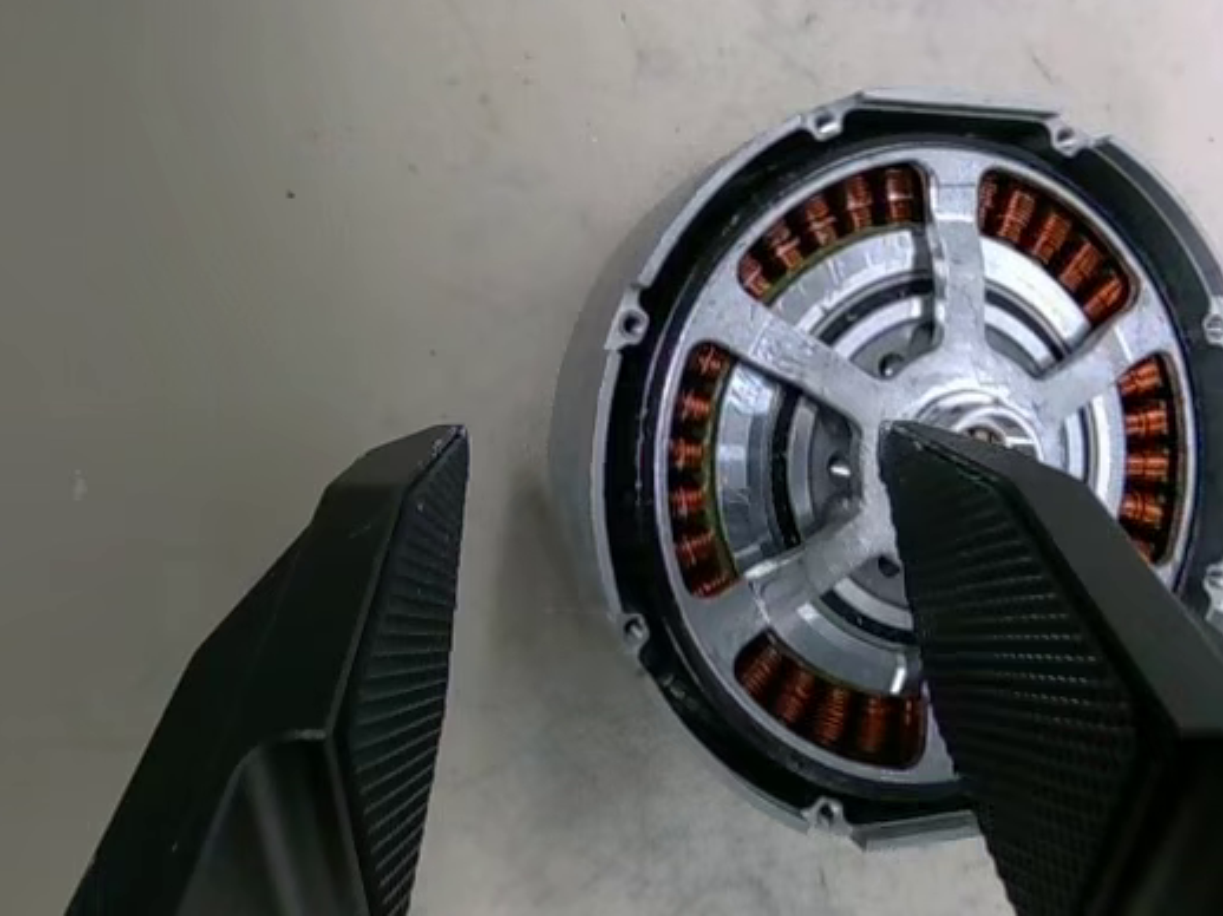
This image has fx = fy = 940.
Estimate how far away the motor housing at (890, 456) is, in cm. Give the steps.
Actual size ~ 9.1 cm
Endpoints: (638, 656), (1190, 220)
Apparent size = sqrt((1190 - 638)**2 + (656 - 220)**2) = 703 px
Depth = focal length * actual size / apparent size = 940 * 9.1 / 703 = 12.2 cm
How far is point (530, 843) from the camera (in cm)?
12.3
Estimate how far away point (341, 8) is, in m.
0.12
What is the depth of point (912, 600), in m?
0.09
